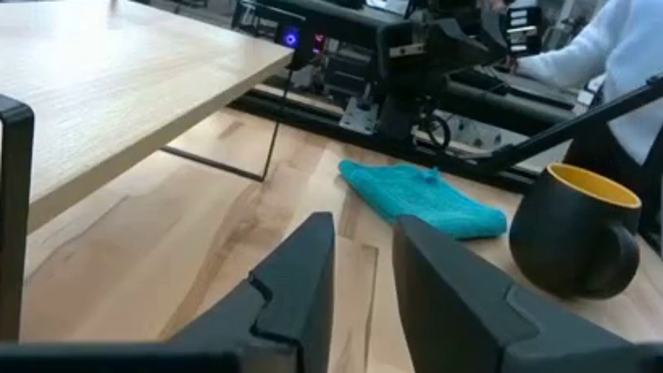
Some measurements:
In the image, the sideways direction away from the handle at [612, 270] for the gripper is left.
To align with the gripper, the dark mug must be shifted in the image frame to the left.
